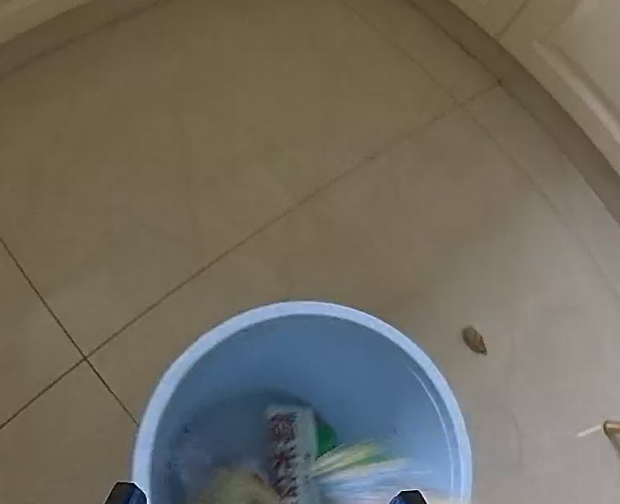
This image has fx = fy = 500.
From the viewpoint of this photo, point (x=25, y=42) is 67cm away.
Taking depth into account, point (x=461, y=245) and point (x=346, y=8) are 54cm apart.
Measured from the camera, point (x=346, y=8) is 97cm away.
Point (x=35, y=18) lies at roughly 64cm from the camera.
